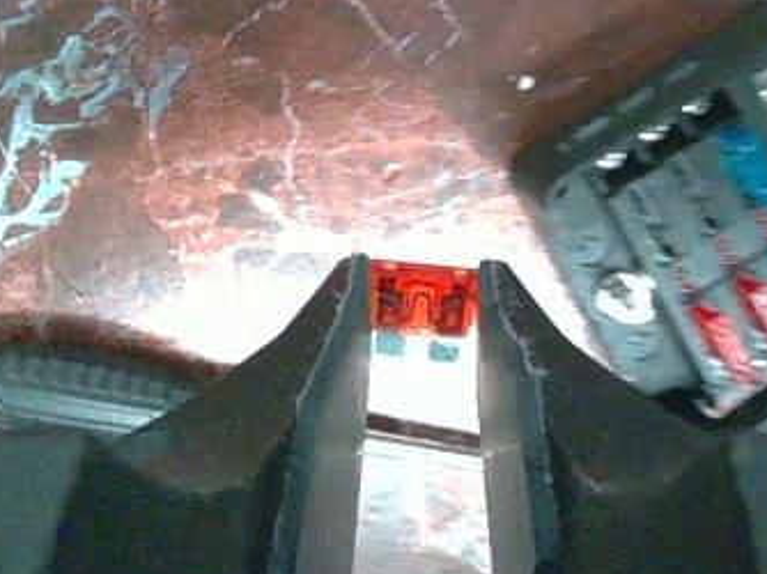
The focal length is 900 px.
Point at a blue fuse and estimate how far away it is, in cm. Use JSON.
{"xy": [742, 150], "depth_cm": 20.6}
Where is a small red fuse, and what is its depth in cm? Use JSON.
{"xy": [724, 338], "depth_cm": 21.2}
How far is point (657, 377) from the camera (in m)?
0.23
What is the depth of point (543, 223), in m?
0.21
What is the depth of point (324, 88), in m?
0.21
